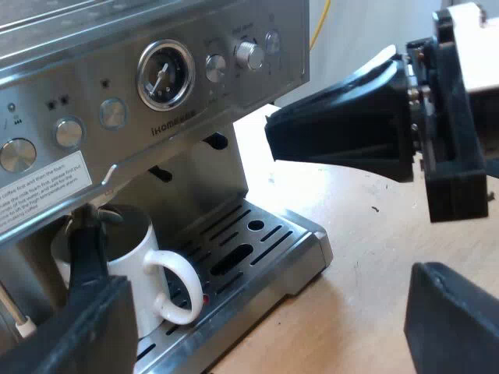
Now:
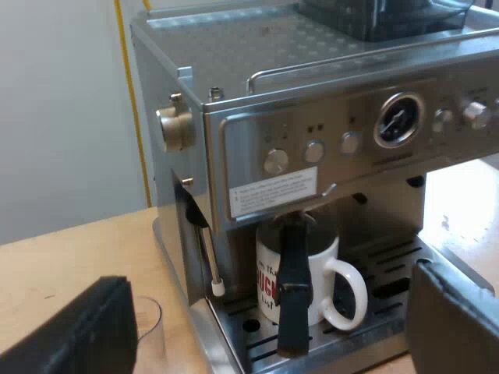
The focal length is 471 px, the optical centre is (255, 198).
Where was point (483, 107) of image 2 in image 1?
[253, 46]
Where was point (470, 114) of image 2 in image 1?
[243, 56]
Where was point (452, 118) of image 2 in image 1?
[226, 63]
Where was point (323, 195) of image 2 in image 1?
[103, 183]
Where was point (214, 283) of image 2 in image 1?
[18, 324]
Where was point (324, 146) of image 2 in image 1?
[80, 123]
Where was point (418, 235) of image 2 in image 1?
[245, 198]
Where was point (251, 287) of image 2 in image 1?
hidden
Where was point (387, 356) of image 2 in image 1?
[242, 331]
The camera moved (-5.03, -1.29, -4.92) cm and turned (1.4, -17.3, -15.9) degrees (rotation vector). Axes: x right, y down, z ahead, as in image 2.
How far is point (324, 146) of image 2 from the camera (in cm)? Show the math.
Match in image 1: (80, 123)
Lens distortion: small
Corrected for the turn = (80, 123) rotated by (-1.4, 17.3, 15.9) degrees = (252, 115)
Disparity in x = 252 - 324 = -72 px
Pixels from centre = 252 - 255 = -3 px
Depth = (focal length * move right - pixels from centre * move ahead) / disparity = (471 * (-5.03) - (-3) * (-4.92)) / (-72) = (-2369.13 - 14.76) / (-72) = -2383.89 / (-72) = 33.1 cm
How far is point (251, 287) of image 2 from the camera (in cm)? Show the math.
Match in image 1: hidden, so can't triangulate
Depth: about 52.5 cm
